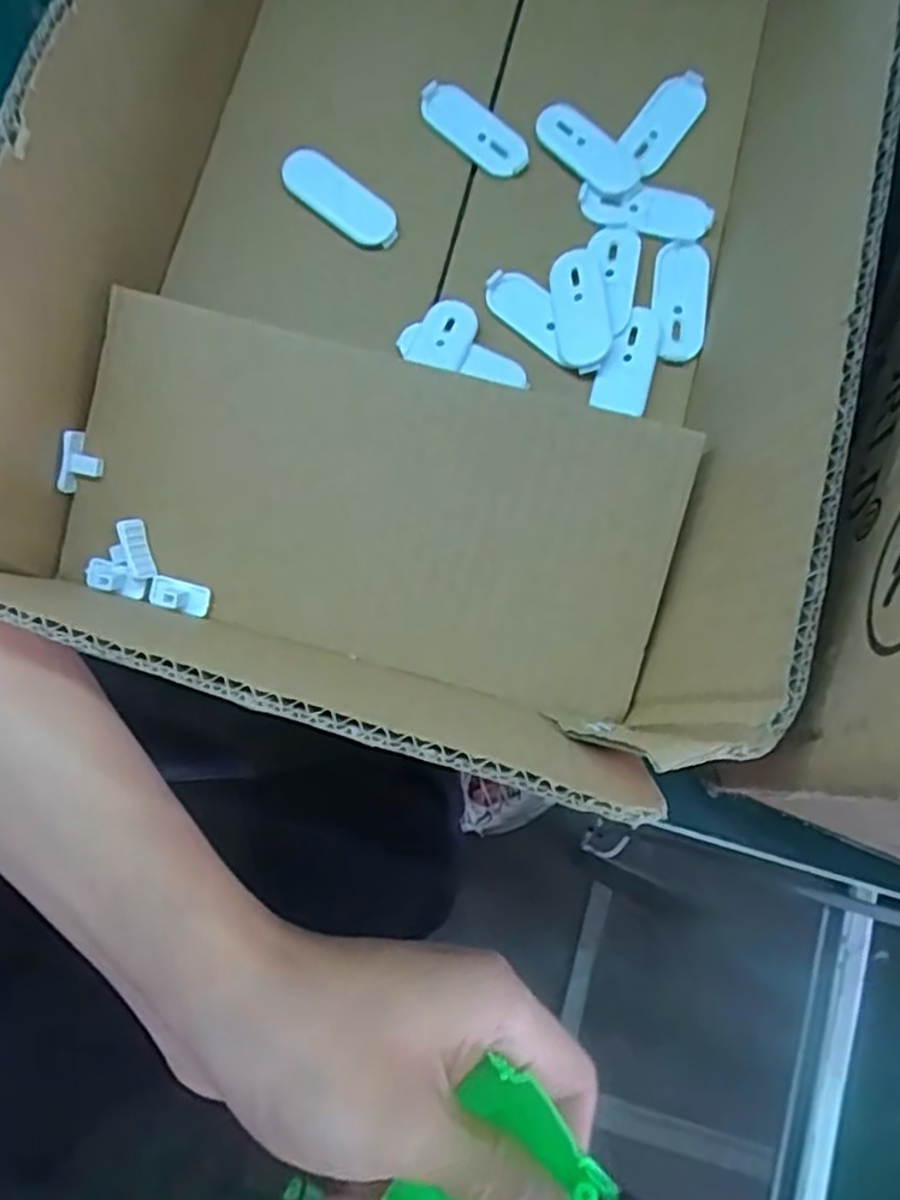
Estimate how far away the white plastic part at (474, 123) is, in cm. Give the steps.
Endpoints: (422, 90), (523, 171)
True size: about 5.1 cm
Apparent size = sqrt((523 - 422)^2 + (171 - 90)^2) = 129 px
Focal length: about 780 px
Depth = focal length * true size / apparent size = 780 * 5.1 / 129 = 30.8 cm
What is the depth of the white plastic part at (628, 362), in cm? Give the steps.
Endpoints: (642, 307), (616, 413)
True size: about 3.9 cm
Apparent size = sqrt((642 - 616)^2 + (413 - 307)^2) = 109 px
Depth = focal length * true size / apparent size = 780 * 3.9 / 109 = 27.9 cm
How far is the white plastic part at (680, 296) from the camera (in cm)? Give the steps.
Endpoints: (685, 243), (673, 364)
True size: about 4.5 cm
Apparent size = sqrt((685 - 673)^2 + (364 - 243)^2) = 122 px
Depth = focal length * true size / apparent size = 780 * 4.5 / 122 = 28.8 cm
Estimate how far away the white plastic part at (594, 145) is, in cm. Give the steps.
Endpoints: (542, 112), (631, 189)
True size: about 4.6 cm
Apparent size = sqrt((631 - 542)^2 + (189 - 112)^2) = 118 px
Depth = focal length * true size / apparent size = 780 * 4.6 / 118 = 30.4 cm
